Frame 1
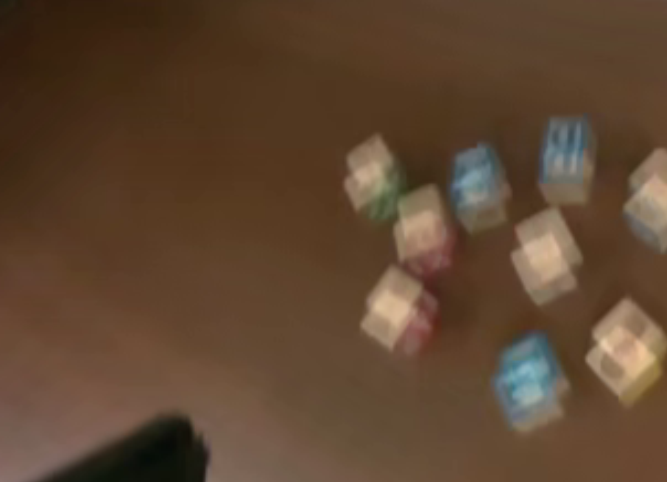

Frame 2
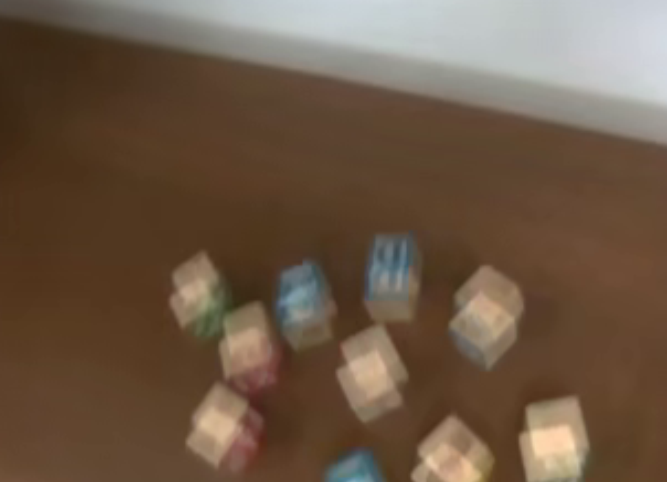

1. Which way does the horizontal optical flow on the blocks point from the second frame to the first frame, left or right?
right
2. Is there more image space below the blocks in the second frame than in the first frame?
no
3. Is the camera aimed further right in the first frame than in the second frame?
no
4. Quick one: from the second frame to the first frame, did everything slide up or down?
up
